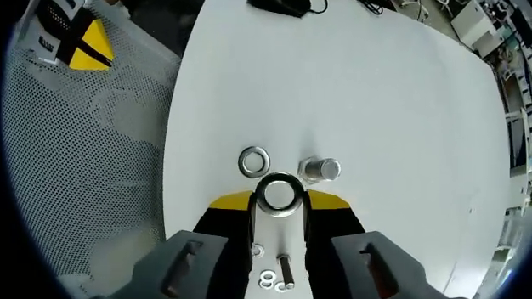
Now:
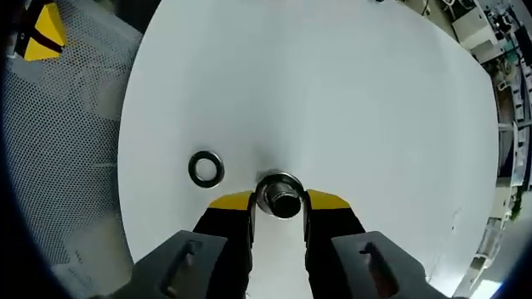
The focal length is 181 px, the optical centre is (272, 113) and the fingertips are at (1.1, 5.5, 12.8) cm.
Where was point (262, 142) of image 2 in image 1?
[287, 143]
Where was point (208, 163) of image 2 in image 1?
[256, 157]
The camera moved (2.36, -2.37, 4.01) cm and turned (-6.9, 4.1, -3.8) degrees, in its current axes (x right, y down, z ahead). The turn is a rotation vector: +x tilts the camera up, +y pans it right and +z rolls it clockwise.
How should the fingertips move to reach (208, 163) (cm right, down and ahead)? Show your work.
In image 1: (256, 157)
Lens distortion: too large to triangulate
Depth by eye ≈ 15.9 cm
Right of the camera ≈ -6.0 cm
Down from the camera ≈ 4.8 cm
From the fingertips = (right, down, depth) - fingertips = (-6.0, 4.8, 15.9) - (1.1, 5.5, 12.8) = (-7.1, -0.7, 3.1) cm
Is that point where the fingertips would close? no
